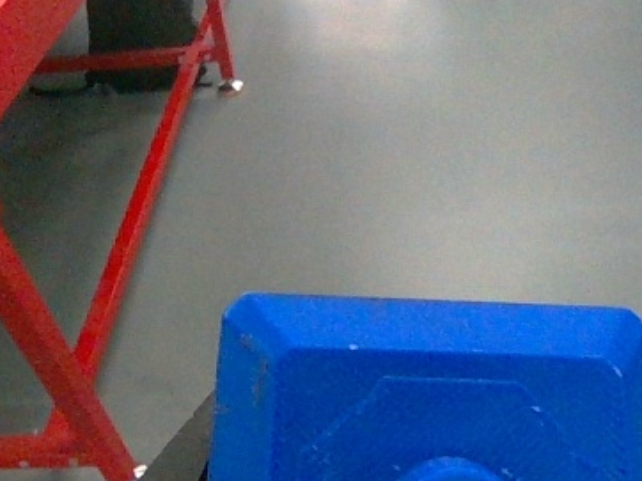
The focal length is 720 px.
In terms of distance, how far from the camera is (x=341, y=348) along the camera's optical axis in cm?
6.5

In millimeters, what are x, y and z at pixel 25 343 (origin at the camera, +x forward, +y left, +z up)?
(950, 384, -135)

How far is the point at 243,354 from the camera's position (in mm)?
68

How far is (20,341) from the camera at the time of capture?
0.949m

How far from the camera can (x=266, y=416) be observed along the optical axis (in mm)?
64

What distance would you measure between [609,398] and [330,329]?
26 millimetres

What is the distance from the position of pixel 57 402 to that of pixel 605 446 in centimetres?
109.3

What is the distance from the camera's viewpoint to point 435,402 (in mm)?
65

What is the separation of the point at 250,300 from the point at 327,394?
0.53 inches

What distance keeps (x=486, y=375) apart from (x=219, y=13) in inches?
90.91

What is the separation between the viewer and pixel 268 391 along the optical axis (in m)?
0.064

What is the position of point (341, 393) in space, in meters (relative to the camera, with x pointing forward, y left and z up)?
(0.065, -0.002, -0.014)

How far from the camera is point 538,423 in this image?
0.065m

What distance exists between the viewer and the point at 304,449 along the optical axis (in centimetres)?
6.4

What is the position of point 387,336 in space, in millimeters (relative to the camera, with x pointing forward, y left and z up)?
(66, -6, -9)

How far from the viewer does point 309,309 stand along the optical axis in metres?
0.071

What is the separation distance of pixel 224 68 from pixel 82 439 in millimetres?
1507
